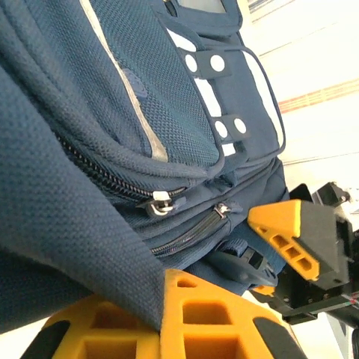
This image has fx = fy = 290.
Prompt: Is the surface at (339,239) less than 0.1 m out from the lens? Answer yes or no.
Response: No.

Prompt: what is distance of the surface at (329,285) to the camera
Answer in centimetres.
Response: Roughly 19.8 cm.

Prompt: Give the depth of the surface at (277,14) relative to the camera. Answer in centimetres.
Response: Roughly 56.8 cm.

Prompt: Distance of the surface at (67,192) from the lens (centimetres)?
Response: Roughly 5.5 cm.

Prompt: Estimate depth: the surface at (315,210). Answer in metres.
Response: Roughly 0.212 m.

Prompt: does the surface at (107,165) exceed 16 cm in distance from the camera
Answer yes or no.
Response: No.

